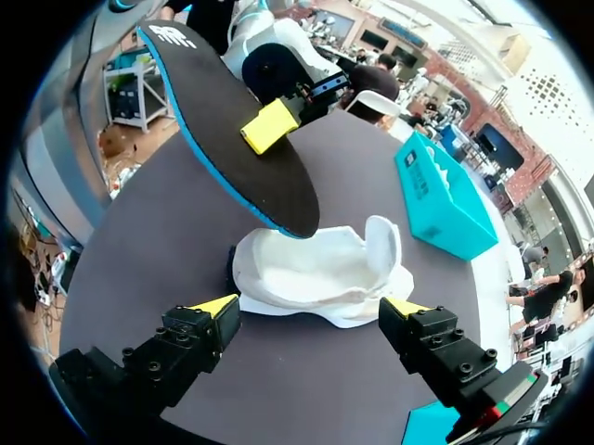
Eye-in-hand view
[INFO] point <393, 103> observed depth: 132.4 centimeters.
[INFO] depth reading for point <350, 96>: 148.4 centimeters.
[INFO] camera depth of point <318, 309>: 23.2 centimeters.
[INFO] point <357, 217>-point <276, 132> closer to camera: Point <276, 132>.
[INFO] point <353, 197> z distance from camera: 43.6 centimeters.
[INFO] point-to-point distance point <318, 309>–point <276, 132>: 20.4 centimeters.
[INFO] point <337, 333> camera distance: 26.2 centimeters.
